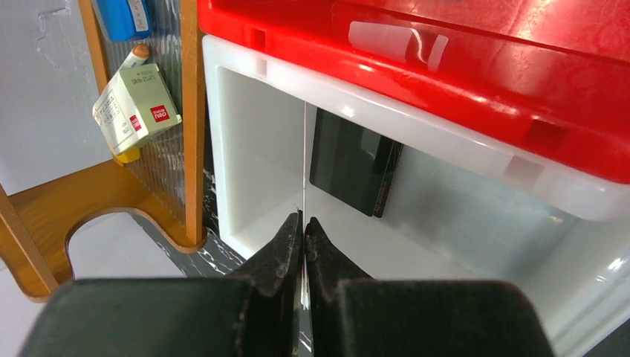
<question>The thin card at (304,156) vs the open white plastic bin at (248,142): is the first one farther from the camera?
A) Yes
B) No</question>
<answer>A</answer>
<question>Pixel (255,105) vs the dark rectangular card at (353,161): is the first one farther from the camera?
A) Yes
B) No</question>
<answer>B</answer>
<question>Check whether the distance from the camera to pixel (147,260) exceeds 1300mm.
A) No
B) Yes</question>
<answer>A</answer>
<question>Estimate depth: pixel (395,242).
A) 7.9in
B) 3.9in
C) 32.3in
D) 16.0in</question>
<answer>A</answer>
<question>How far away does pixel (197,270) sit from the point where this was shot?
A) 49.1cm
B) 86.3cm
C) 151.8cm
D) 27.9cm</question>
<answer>A</answer>
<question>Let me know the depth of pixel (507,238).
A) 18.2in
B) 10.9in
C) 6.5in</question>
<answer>C</answer>
